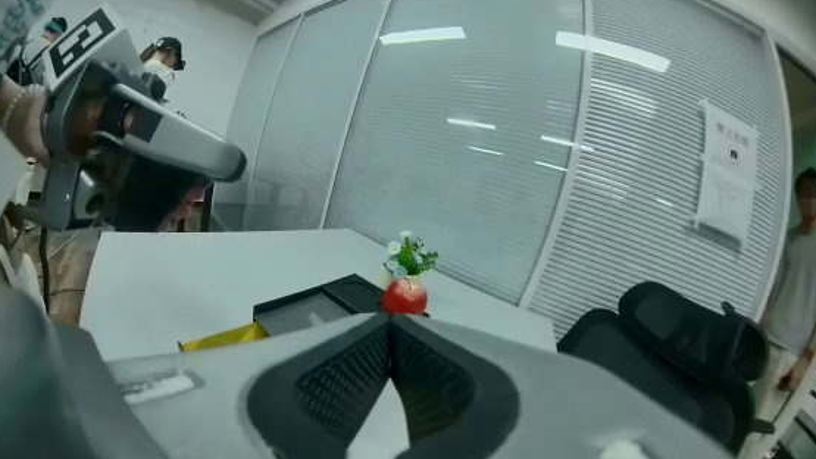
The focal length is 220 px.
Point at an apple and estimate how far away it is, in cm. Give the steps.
Position in the image: (406, 296)
Endpoints: (384, 294), (427, 297)
Size in the image = sqrt((427 - 384)**2 + (297 - 294)**2) = 43 px
True size ~ 7.4 cm
Distance = focal length * true size / size in the image = 220 * 7.4 / 43 = 37.9 cm
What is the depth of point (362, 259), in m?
0.81
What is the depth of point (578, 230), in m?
0.66
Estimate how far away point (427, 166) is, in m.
0.99
